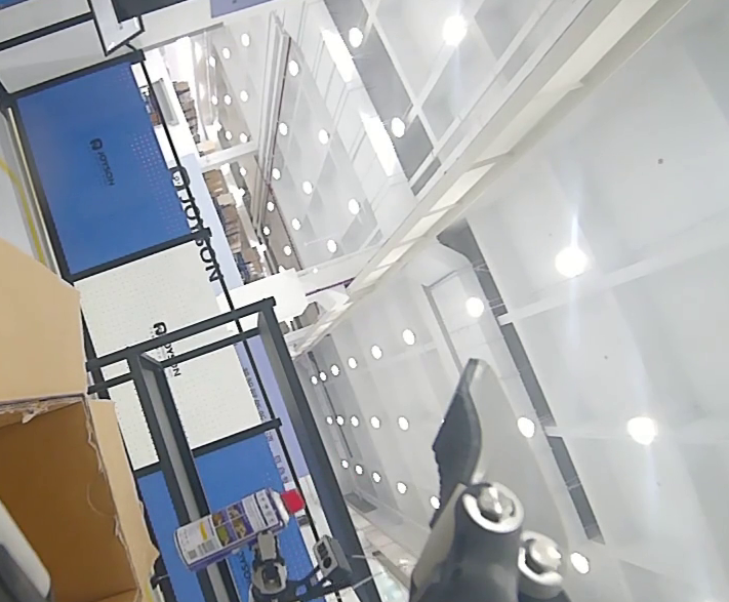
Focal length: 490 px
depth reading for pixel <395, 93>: 541 cm
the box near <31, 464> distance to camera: 46 cm
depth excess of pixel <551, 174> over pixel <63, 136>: 193 cm
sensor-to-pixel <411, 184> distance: 562 cm
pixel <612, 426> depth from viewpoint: 510 cm
